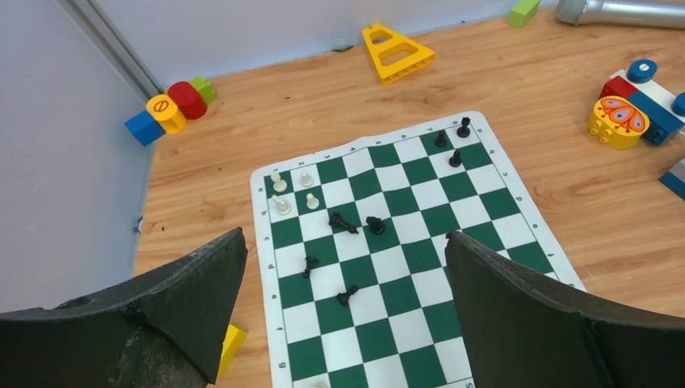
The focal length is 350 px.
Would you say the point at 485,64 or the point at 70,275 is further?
the point at 485,64

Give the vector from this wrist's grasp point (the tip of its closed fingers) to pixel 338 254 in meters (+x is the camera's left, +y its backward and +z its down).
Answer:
(0.010, -0.262, 0.050)

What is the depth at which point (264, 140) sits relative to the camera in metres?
0.52

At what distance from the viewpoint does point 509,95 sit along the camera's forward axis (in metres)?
0.50

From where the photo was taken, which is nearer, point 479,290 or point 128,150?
point 479,290

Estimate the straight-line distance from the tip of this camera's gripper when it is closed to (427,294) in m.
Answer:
0.26

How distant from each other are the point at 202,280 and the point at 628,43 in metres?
0.68

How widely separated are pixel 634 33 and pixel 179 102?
0.71 m

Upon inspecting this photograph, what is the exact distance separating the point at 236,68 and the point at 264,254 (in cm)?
36.6

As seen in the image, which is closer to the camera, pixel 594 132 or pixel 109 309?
pixel 109 309

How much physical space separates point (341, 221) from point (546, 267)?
23.2 cm

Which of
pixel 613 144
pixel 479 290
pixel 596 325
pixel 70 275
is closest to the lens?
pixel 596 325

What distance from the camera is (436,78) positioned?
0.54 metres

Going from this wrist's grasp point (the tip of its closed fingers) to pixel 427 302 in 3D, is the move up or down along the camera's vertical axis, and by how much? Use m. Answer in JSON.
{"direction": "down", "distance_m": 0.095}

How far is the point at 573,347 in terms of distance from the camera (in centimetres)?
6.6

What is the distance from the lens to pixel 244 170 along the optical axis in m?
0.49

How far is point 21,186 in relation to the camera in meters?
0.35

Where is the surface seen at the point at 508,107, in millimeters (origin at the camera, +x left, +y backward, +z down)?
(-225, -490, -127)

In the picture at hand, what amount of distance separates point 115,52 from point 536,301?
656 millimetres

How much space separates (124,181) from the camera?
50.3cm

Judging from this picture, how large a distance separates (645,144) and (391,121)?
32.1cm

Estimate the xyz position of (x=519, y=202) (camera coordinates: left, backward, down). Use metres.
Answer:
(-0.203, -0.415, 0.006)

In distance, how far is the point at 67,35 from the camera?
45.5cm

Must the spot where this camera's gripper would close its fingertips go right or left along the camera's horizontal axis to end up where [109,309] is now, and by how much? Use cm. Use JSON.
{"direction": "left", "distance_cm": 4.5}

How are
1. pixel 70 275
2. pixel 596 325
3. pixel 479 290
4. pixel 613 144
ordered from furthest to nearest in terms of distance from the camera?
pixel 613 144 > pixel 70 275 > pixel 479 290 > pixel 596 325

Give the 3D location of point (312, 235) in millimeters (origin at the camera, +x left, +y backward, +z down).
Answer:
(44, -428, 47)

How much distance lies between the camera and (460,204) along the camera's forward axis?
423 mm
